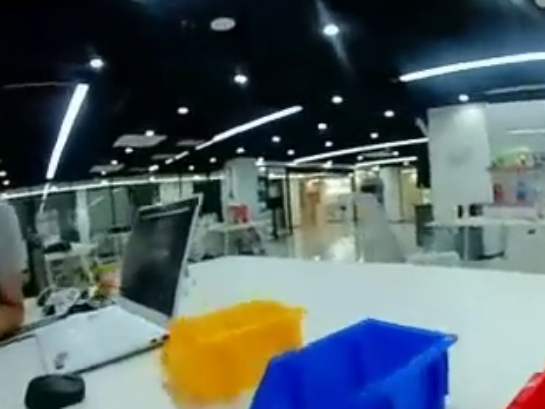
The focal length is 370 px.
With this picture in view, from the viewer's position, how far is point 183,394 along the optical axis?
1.309ft

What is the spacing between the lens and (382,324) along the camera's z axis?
13.88 inches

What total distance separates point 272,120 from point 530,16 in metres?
3.593

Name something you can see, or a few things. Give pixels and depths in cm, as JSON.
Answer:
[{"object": "laptop", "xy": [136, 300], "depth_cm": 74.5}]

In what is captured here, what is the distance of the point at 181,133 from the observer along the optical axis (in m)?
5.446

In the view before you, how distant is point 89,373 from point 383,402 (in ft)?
1.547

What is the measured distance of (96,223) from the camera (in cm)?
516.6

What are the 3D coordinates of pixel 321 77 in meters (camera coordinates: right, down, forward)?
(0.495, -1.512, 4.163)

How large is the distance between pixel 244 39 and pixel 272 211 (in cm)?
253.5

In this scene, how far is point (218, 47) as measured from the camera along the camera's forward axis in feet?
11.329

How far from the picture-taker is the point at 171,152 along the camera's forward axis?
557.3cm

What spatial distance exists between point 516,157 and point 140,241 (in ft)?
12.286

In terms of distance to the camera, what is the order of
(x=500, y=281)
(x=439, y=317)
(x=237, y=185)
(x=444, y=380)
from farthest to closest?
(x=237, y=185) → (x=500, y=281) → (x=439, y=317) → (x=444, y=380)

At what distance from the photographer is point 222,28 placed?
3.079 metres

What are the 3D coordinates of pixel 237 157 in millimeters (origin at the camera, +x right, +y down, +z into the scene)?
(-532, -692, 5399)

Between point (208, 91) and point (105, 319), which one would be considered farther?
point (208, 91)

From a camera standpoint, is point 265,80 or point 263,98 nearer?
point 265,80

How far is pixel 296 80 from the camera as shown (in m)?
4.244
